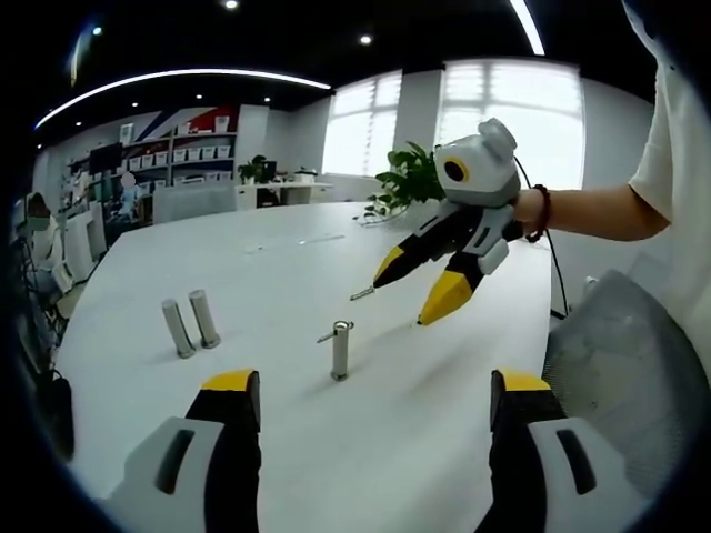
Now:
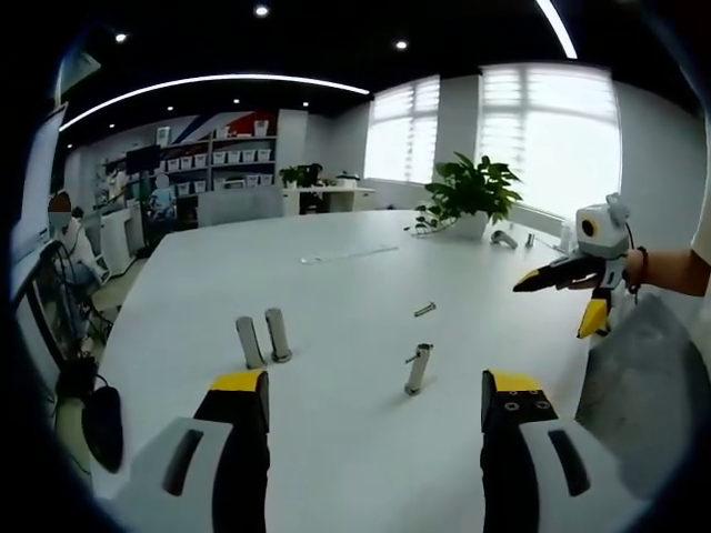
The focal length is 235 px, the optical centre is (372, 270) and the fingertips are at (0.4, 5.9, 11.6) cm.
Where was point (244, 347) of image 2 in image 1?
[172, 332]
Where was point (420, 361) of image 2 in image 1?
[339, 341]
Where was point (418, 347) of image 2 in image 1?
[335, 324]
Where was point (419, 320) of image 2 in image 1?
[354, 303]
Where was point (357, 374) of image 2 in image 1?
[281, 359]
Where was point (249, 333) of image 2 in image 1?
[175, 318]
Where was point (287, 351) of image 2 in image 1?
[214, 336]
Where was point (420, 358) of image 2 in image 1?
[337, 337]
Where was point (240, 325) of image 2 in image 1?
[166, 310]
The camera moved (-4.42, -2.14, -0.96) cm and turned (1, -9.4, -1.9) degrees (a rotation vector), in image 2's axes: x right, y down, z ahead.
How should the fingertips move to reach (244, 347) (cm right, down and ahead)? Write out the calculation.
Same point in image 1: (172, 332)
Lens distortion: too large to triangulate
Estimated depth ≈ 21.5 cm
Right of the camera ≈ -13.6 cm
Down from the camera ≈ 8.1 cm
From the fingertips = (right, down, depth) − fingertips = (-13.6, 8.1, 21.5) − (0.4, 5.9, 11.6) = (-14.0, 2.2, 9.9) cm
Between the fingers? no
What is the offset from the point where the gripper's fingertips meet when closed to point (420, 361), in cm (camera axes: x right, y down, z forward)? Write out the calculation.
Same point in image 1: (339, 341)
Lens distortion: too large to triangulate
Estimated depth ≈ 20.5 cm
Right of the camera ≈ 4.5 cm
Down from the camera ≈ 8.5 cm
From the fingertips = (right, down, depth) − fingertips = (4.5, 8.5, 20.5) − (0.4, 5.9, 11.6) = (4.1, 2.6, 8.9) cm
Between the fingers? no
